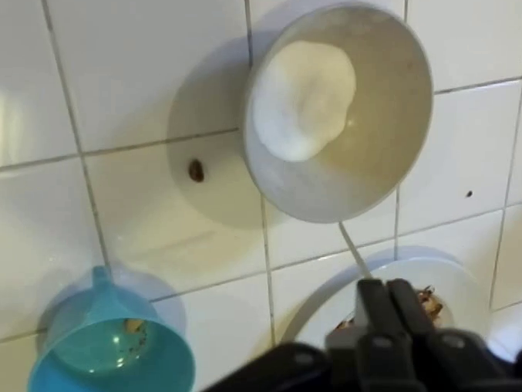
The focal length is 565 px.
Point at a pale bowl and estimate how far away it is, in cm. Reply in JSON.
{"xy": [383, 138], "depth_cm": 37.0}
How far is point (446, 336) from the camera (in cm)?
13.1
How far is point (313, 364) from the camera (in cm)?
11.9
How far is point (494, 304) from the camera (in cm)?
54.8
